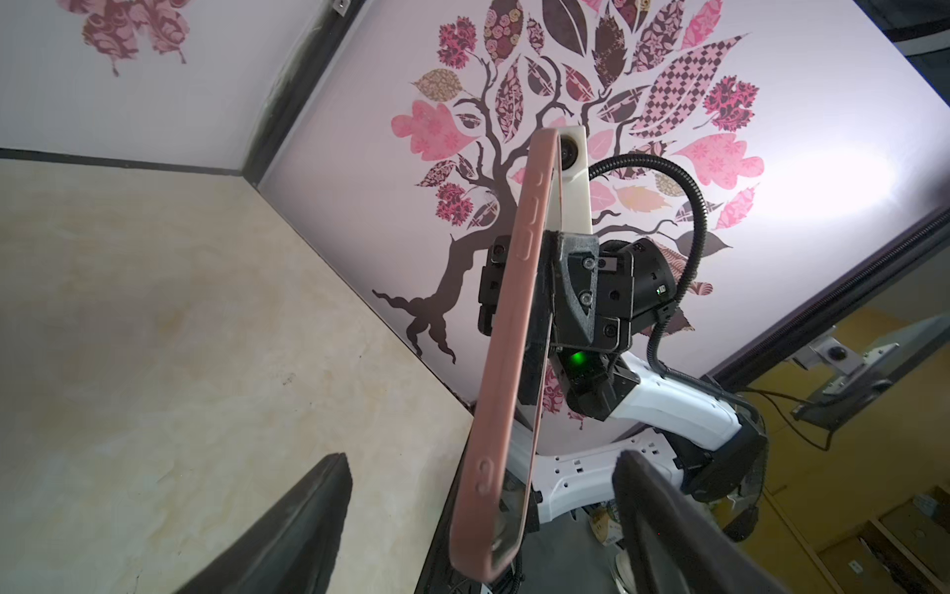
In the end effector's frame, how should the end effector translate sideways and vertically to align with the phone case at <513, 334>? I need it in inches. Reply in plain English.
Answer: To center the phone case at <513, 334> on the tool axis, the gripper moves 0.4 inches to the right and 1.2 inches up.
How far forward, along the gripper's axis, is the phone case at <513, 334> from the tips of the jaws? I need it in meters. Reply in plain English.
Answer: To be level with the phone case at <513, 334>, the gripper must still advance 0.019 meters.
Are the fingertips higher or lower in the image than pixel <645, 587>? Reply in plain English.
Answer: The fingertips are higher in the image.
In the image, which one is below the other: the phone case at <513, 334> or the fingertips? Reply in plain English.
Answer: In the image, the fingertips are below the phone case at <513, 334>.
